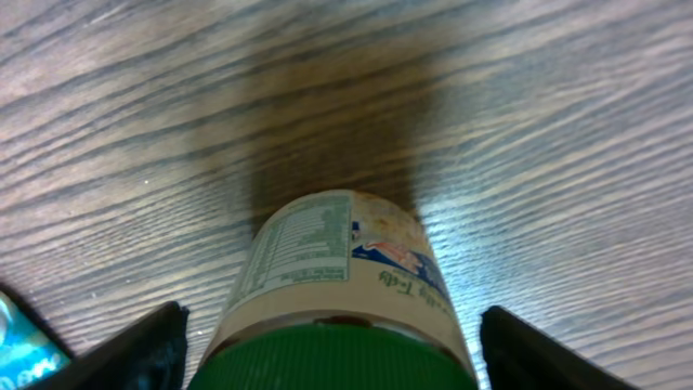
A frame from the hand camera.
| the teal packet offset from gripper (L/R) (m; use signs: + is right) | -0.13 |
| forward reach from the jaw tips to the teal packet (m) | 0.03 |
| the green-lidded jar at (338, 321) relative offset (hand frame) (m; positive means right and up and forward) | (+0.00, +0.02, -0.02) |
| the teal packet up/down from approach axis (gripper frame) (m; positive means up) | -0.05 |
